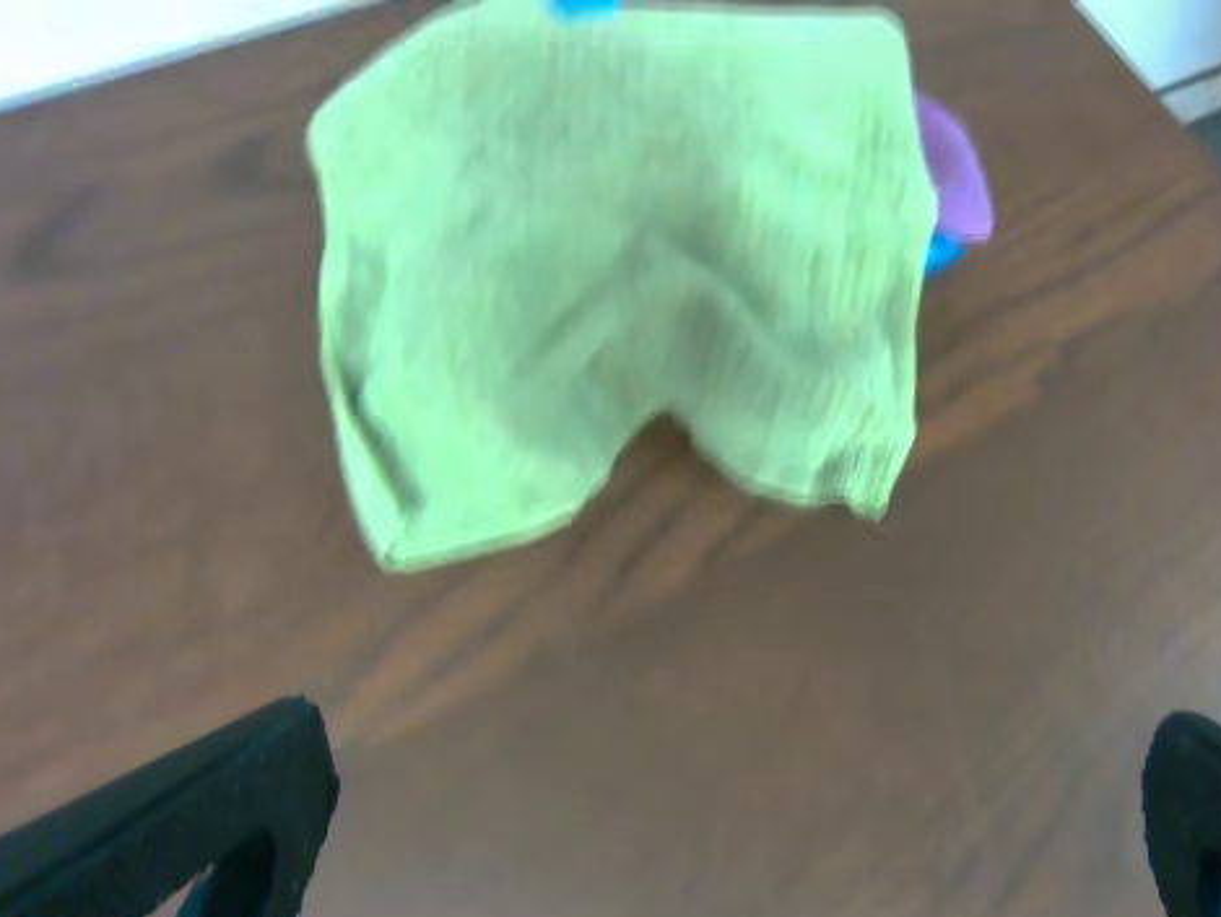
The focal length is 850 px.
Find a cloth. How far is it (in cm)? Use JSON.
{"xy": [629, 206], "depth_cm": 32.8}
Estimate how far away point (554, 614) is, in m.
0.33
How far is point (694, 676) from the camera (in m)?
0.33
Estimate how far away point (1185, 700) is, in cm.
34.3
